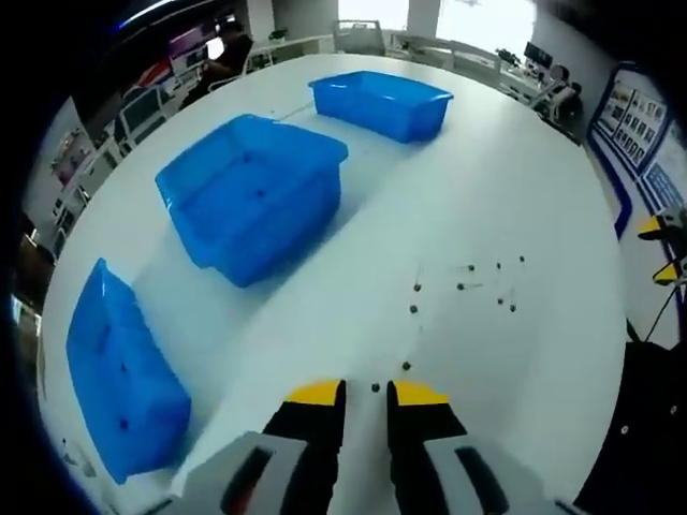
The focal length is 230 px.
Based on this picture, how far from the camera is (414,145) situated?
0.744 feet

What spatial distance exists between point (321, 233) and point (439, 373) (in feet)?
0.43

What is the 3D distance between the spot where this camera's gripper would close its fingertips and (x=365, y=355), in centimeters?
1.1

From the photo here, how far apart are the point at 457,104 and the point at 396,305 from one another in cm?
42.9

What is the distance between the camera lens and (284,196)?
12.3cm

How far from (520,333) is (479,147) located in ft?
0.81

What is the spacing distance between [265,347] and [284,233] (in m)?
0.08

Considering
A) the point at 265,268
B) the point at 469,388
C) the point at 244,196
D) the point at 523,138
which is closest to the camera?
the point at 469,388

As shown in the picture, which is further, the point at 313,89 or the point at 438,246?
the point at 313,89

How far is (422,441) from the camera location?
0.06 m

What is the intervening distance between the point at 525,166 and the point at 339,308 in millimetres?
323

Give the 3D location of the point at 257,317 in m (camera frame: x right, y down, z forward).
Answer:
(-0.070, 0.027, 0.142)

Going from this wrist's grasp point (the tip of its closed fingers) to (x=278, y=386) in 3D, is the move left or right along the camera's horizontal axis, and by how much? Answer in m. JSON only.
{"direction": "left", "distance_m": 0.048}

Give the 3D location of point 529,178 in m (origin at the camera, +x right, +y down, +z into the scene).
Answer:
(0.231, -0.135, 0.219)

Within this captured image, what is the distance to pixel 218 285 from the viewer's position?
151 millimetres

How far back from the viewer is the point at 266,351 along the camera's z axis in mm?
133

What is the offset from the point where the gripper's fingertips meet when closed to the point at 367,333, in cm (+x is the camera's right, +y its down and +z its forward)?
(0.8, -1.6, 1.5)

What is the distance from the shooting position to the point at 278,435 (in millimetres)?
63

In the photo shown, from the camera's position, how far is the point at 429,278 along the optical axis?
0.15m

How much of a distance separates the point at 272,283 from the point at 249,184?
11.6 cm

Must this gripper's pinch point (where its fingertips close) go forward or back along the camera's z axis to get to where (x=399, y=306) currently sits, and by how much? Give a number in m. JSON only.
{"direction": "forward", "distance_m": 0.022}

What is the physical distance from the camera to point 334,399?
9.0 cm

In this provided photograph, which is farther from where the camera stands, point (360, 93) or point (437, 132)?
point (437, 132)

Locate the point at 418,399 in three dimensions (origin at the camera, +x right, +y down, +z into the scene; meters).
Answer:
(0.026, 0.053, 0.086)

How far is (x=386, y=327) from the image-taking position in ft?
0.46

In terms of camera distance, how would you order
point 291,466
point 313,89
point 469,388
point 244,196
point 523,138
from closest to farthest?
point 291,466
point 469,388
point 244,196
point 313,89
point 523,138
